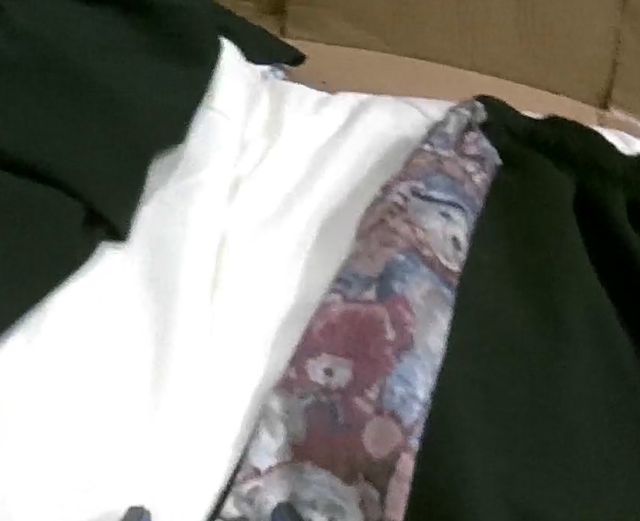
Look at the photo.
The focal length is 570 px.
Query: Along the viewing direction, how far away is the teddy-bear-patterned woven cloth at pixel (354, 378)?
Result: Seen from the camera, the teddy-bear-patterned woven cloth at pixel (354, 378) lies at a depth of 17.4 cm.
Query: Along the viewing direction, how far away is point (616, 332)?
Result: Seen from the camera, point (616, 332) lies at a depth of 20.8 cm.
Query: Along the viewing direction, how far away is point (589, 144)?
Result: Seen from the camera, point (589, 144) lies at a depth of 28.7 cm.
Query: Along the viewing direction, how far away is the gathered waist at pixel (613, 164)?
Result: Seen from the camera, the gathered waist at pixel (613, 164) lies at a depth of 27.8 cm.
Query: Along the viewing direction, how far away is the white smooth sheet at pixel (92, 384)?
Result: Seen from the camera, the white smooth sheet at pixel (92, 384) lies at a depth of 18.0 cm.
